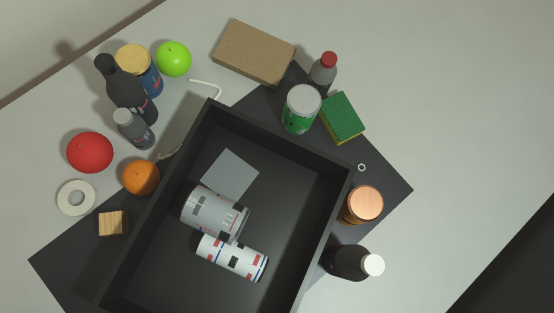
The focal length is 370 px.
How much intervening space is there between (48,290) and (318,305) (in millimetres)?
508

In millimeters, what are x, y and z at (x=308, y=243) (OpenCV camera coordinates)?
(63, 173, 744)

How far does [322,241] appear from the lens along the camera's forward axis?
639mm

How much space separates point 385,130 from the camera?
0.828 meters

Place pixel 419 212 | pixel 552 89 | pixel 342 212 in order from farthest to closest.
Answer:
pixel 552 89
pixel 419 212
pixel 342 212

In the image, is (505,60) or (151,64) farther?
(505,60)

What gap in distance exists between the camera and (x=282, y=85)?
83.3 cm

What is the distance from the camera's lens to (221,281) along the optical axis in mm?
720

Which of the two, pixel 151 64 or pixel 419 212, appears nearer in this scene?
pixel 151 64

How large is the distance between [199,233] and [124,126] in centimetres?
25.0

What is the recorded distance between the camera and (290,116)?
0.719 meters

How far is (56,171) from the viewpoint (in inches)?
29.43

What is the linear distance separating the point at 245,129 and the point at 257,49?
0.205m

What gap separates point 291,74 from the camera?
841 millimetres

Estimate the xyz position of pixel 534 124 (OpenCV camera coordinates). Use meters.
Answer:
(0.593, -0.073, 0.862)

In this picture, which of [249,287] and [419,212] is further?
[419,212]

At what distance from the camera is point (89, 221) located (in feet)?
2.393

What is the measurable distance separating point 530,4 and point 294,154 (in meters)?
0.743

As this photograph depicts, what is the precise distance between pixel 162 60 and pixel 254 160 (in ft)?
0.899

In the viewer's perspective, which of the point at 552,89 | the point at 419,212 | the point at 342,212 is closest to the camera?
the point at 342,212

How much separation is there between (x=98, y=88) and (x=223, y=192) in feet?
1.148

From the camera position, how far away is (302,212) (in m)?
0.765

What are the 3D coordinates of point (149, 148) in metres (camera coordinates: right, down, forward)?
(-0.262, -0.017, 0.774)
